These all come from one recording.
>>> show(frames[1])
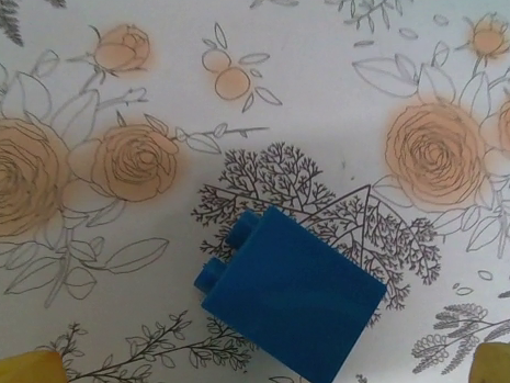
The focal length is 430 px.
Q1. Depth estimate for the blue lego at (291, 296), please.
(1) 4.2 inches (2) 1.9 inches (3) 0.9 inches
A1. 1

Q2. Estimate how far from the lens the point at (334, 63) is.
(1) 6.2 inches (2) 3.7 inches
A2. 1

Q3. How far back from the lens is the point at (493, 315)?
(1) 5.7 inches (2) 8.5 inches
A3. 1

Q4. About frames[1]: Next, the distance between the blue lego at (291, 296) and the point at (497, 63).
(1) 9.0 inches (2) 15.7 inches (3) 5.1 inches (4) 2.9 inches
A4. 3

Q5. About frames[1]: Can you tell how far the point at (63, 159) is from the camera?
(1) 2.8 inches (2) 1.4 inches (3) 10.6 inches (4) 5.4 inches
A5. 4

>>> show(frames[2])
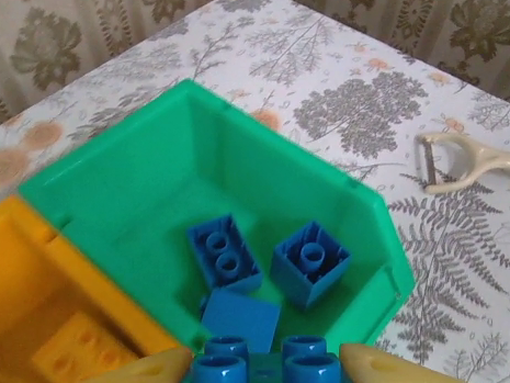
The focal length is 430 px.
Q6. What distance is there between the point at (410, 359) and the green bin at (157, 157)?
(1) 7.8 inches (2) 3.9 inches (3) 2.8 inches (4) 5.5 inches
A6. 1

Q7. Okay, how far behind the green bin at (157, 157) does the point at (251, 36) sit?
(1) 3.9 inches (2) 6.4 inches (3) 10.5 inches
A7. 2

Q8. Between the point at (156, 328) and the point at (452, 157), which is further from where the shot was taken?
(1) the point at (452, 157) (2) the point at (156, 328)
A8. 1

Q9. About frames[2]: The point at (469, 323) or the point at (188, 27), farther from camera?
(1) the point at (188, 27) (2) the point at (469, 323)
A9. 1

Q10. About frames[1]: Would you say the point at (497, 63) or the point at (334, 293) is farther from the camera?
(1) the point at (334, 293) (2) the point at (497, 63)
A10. 2

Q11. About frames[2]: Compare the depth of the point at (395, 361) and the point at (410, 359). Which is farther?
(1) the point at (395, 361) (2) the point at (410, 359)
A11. 2

